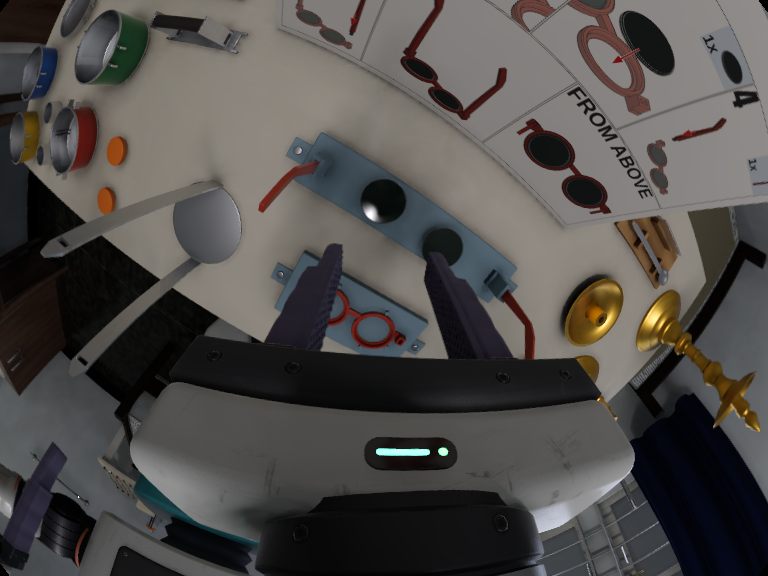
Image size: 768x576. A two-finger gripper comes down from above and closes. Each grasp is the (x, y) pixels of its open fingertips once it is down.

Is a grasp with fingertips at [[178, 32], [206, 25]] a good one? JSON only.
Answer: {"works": false, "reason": "too_narrow"}

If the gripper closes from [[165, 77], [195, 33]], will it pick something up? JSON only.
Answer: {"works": false, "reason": "finger_hits_object"}

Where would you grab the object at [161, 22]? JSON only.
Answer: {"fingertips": [[184, 44], [199, 13]]}

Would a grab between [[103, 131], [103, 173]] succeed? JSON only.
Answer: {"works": false, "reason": "misses"}

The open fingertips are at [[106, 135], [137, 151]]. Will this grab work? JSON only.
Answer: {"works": true}

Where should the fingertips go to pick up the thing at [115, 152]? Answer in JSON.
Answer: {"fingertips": [[119, 172], [120, 128]]}

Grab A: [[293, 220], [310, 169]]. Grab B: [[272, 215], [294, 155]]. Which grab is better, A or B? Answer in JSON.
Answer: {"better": "B", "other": "slips"}

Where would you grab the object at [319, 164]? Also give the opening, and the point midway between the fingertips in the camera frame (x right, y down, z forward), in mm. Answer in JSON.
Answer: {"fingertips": [[268, 173], [304, 188]], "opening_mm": 28, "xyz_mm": [-66, -72, 176]}

